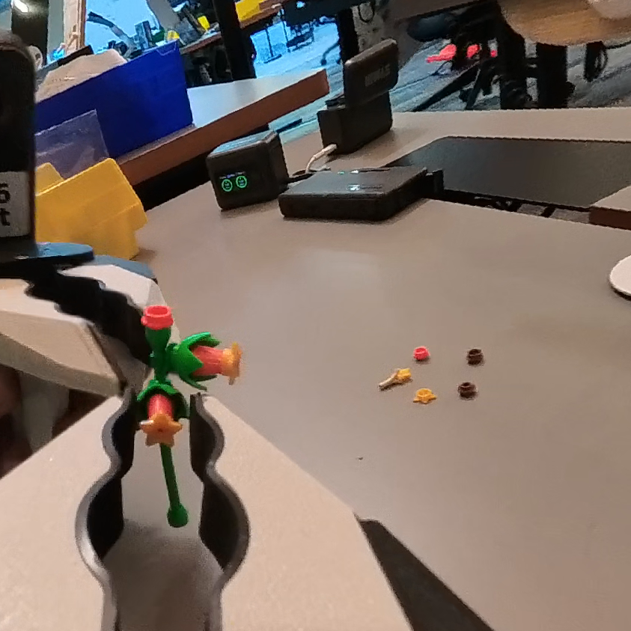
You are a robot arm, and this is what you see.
Input: please estimate depth for the stem at (171,471)
Use cm. Digits only.
Output: 16.5
Input: What is the distance between the camera and the grey table at (536,510) (cm)? Digits only.
Output: 23.9
Input: Please determine how far apart the yellow bin at (84,215) and the grey table at (536,510) are. Use cm. Digits only.
Output: 52.0
Input: What depth would a depth sensor at the camera report for the yellow bin at (84,215) (cm)? Digits only.
Output: 61.2
Input: What's the depth of the spot at pixel (205,253) in this frame (cm)? Digits only.
Output: 61.3
Input: Now find how far the spot at pixel (186,26) is from the stem at (171,471). Use cm. Digits only.
Output: 502.3
Input: Checking: how far is the spot at pixel (9,592) from my camera right now (cm)? Digits only.
Output: 6.7
